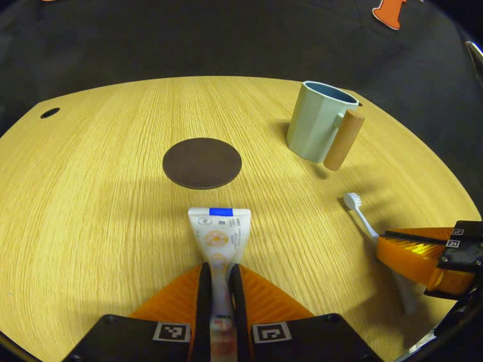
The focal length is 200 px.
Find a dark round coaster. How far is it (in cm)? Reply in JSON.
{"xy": [201, 160], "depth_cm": 24.4}
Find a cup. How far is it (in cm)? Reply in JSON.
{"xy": [326, 120], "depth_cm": 20.5}
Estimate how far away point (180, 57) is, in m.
0.439
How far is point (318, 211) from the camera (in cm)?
20.3
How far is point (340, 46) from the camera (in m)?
0.389
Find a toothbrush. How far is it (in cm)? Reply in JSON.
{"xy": [352, 198], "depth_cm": 19.4}
